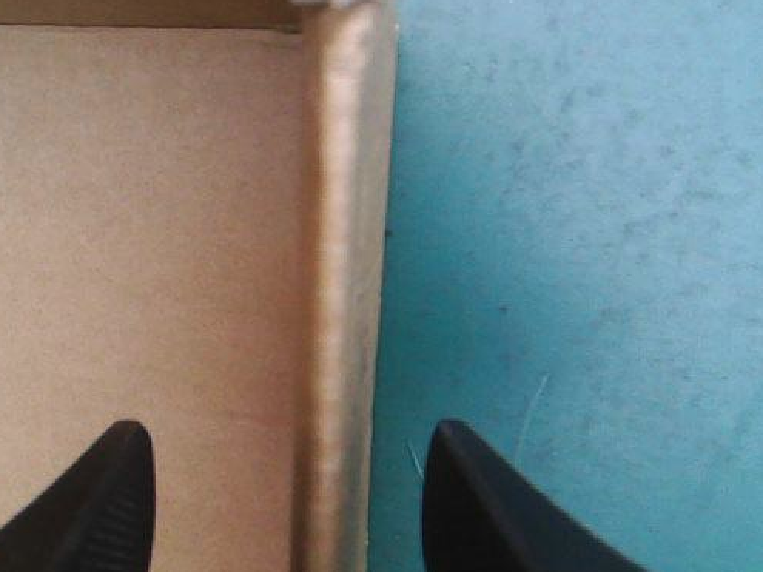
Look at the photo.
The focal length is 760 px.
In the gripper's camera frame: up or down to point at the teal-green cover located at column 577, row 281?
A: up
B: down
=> A
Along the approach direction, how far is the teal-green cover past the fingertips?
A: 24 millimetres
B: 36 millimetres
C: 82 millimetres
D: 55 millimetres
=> D
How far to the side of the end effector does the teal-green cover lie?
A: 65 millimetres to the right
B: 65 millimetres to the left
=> A
